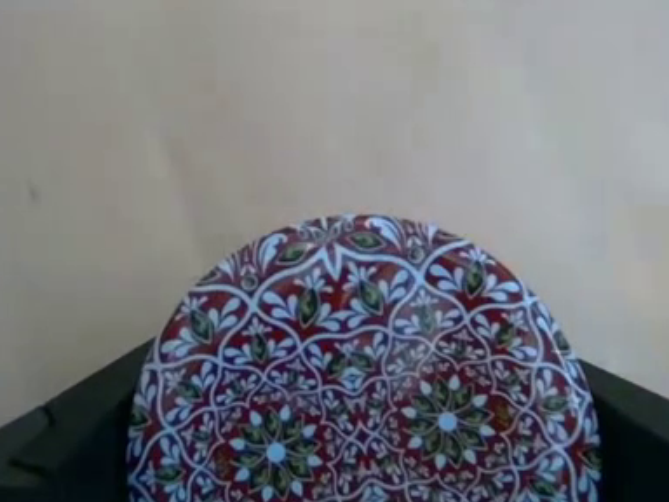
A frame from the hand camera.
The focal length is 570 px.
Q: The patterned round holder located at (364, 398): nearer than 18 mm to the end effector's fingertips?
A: no
